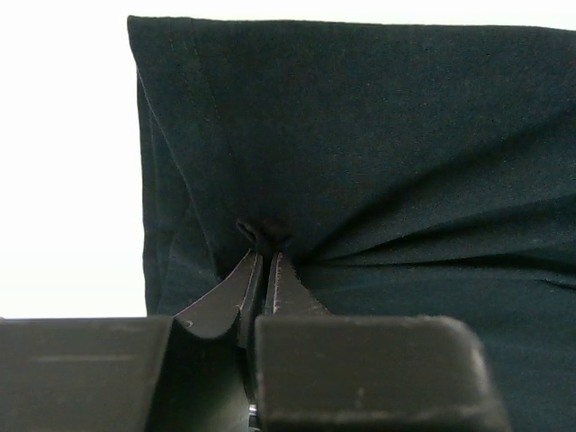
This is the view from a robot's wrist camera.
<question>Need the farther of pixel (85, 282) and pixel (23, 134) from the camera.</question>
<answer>The more distant is pixel (85, 282).</answer>
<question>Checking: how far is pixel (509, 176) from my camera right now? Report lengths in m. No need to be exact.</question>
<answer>I'd estimate 0.14 m.</answer>
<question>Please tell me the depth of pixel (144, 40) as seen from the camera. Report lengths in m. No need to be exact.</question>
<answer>It's 0.12 m away.</answer>
